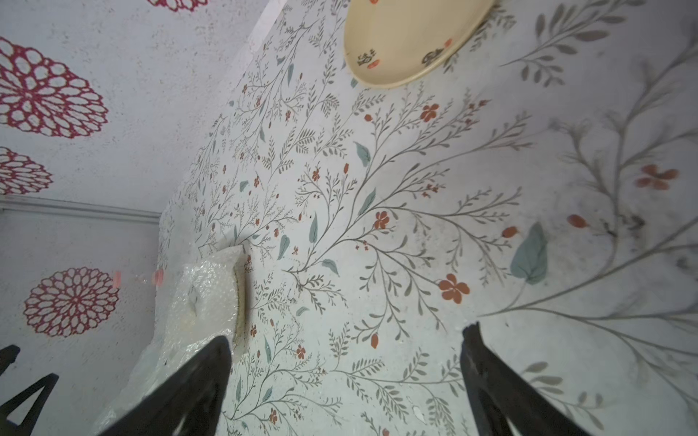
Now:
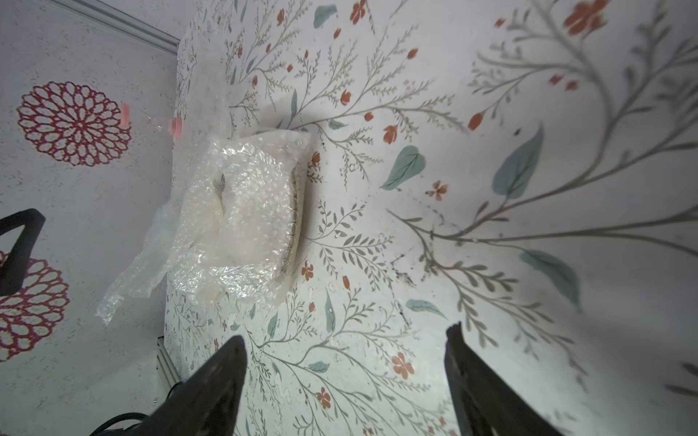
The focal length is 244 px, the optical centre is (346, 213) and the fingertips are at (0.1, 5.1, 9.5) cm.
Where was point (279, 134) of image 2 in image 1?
[224, 251]
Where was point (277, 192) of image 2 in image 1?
[226, 283]
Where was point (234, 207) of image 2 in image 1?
[203, 306]
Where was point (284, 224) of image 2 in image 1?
[232, 302]
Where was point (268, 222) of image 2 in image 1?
[224, 305]
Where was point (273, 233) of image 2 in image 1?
[226, 311]
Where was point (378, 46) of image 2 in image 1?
[266, 195]
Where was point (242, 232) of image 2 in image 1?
[208, 319]
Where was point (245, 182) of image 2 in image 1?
[207, 286]
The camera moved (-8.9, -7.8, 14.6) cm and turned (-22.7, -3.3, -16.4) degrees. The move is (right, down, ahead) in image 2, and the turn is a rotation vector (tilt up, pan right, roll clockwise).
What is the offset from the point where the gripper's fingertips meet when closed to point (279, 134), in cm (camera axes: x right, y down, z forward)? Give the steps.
In image 1: (224, 251)
Lens distortion: small
Corrected for the turn = (224, 251) rotated by (22.7, 3.3, 16.4) degrees = (244, 119)
Shift in x = 244 - 279 = -35 px
Pixels from centre = 244 - 346 = -102 px
Depth = (focal length * move right - pixels from centre * move ahead) / shift = (244 * (-8.9) - (-102) * 14.6) / (-35) = (-2171.6 - (-1489.2)) / (-35) = -682.4 / (-35) = 19.5 cm
Right of the camera: about -5.3 cm
Down from the camera: about -5.8 cm
Offset = (right, down, depth) - fingertips = (-5.3, -5.8, 19.5) - (0.1, 5.1, 9.5) = (-5.4, -10.9, 10.0) cm
Between the fingers? no
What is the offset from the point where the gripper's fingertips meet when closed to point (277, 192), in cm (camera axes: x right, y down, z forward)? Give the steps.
In image 1: (226, 283)
Lens distortion: small, but non-square pixels can throw off triangulation
Depth by eye: about 20.4 cm
Right of the camera = (x - centre x) * depth / focal length = (277 - 346) * 20.4 / 244 = -5.8 cm
Down from the camera = (y - centre y) * depth / focal length = (192 - 213) * 20.4 / 244 = -1.8 cm
Offset = (right, down, depth) - fingertips = (-5.8, -1.8, 20.4) - (0.1, 5.1, 9.5) = (-5.9, -6.9, 10.9) cm
Between the fingers? no
